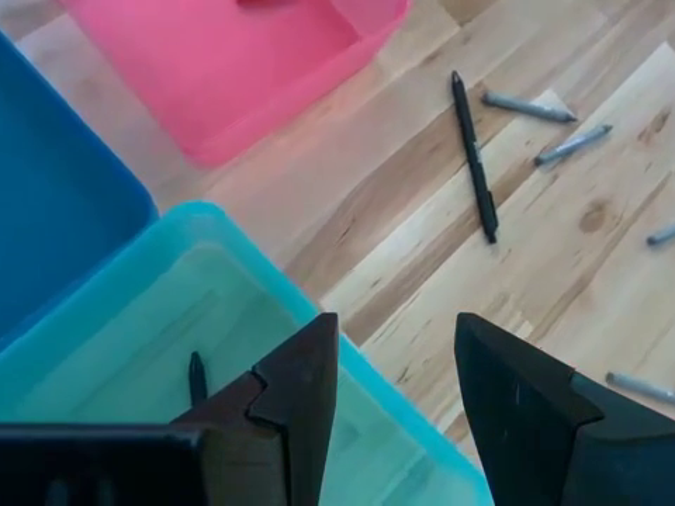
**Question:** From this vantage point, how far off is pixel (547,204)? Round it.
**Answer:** ~37 cm

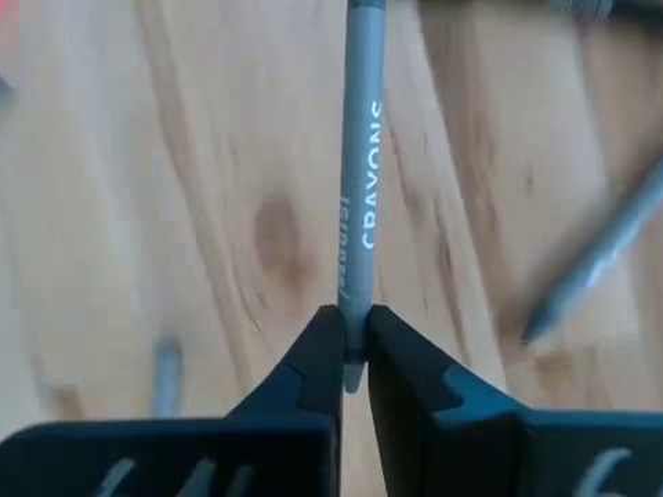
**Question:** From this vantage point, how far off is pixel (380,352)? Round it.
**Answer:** ~8 cm

